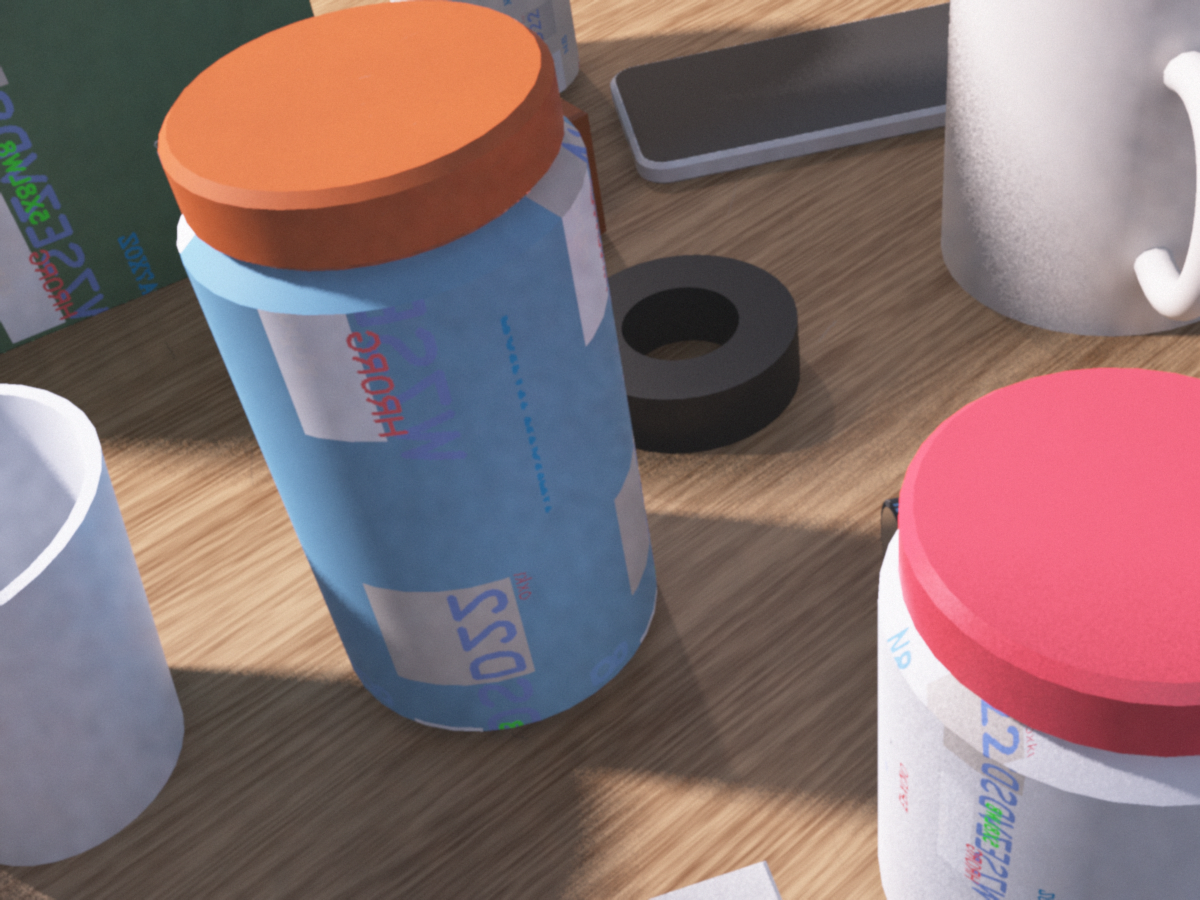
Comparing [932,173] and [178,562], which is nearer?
[178,562]

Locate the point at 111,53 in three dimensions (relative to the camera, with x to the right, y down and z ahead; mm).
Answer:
(-144, -117, 401)

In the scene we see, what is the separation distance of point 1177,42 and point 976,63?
0.050 meters

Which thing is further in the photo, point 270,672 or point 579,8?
point 579,8

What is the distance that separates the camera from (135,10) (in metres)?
0.398

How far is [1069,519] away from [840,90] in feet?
1.012

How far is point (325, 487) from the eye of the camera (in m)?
0.250

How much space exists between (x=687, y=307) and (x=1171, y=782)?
0.228m

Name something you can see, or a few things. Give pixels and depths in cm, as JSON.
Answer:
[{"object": "jar", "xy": [425, 349], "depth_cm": 22.4}]

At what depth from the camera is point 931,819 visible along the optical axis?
211mm

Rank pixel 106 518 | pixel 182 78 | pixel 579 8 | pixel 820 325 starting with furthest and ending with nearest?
pixel 579 8, pixel 182 78, pixel 820 325, pixel 106 518

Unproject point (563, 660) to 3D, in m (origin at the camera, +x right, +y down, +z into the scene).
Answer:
(-0.008, 0.044, 0.285)

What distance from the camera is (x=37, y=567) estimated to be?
242 mm

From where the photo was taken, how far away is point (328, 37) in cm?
24.7

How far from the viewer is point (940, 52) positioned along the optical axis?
0.478m

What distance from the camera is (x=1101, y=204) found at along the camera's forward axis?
1.123ft

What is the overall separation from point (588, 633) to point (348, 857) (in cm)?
6.8

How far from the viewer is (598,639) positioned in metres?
0.289
